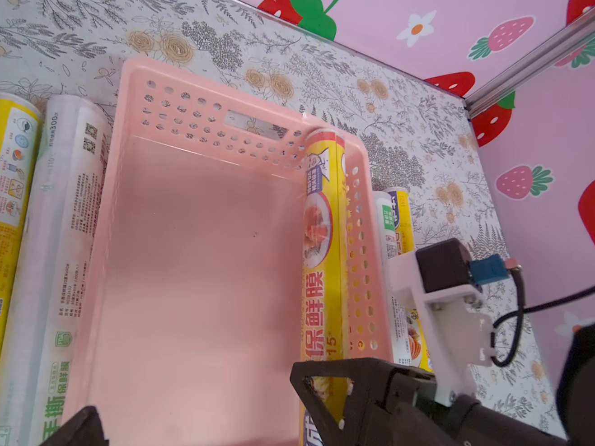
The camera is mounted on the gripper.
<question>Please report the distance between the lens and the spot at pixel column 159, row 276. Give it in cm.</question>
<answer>about 26.2 centimeters</answer>
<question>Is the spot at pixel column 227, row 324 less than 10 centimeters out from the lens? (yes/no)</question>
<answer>no</answer>
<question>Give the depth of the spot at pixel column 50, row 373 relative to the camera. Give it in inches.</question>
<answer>about 6.6 inches</answer>
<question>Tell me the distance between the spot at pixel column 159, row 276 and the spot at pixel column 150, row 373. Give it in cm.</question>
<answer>about 7.8 centimeters</answer>
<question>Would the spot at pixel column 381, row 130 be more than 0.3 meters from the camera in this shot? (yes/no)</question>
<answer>yes</answer>
